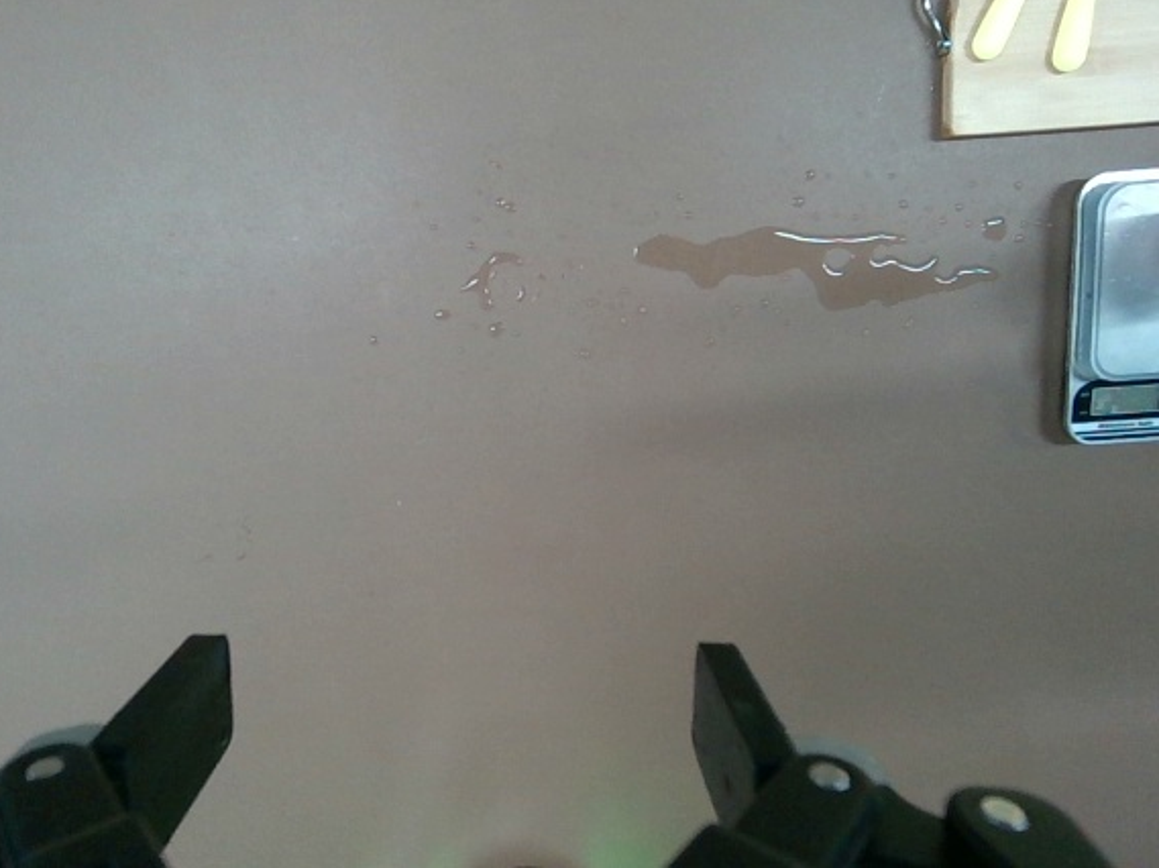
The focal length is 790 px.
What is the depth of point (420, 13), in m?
0.570
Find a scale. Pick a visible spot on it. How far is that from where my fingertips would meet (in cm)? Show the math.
Where the fingertips would meet: pixel (464, 686), depth: about 16.4 cm
Scale: pixel (1111, 394), depth: about 58.9 cm
Forward = object depth - fingertip depth = 58.9 - 16.4 = 42.5 cm
Right of the fingertips: about 46.1 cm
Down from the fingertips: about -5.7 cm
Distance = sqrt(forward^2 + right^2 + down^2) = sqrt(42.5^2 + 46.1^2 + (-5.7)^2) = 63.0 cm
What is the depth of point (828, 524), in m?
0.641
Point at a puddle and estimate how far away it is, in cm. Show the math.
Location: (848, 267)
Edges: (636, 259), (996, 278)
Span in pixels = sqrt((996 - 636)^2 + (278 - 259)^2) = 361 px
Real span: about 27.7 cm
Depth = focal length * real span / span in pixels = 790 * 27.7 / 361 = 60.6 cm
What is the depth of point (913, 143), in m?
0.583
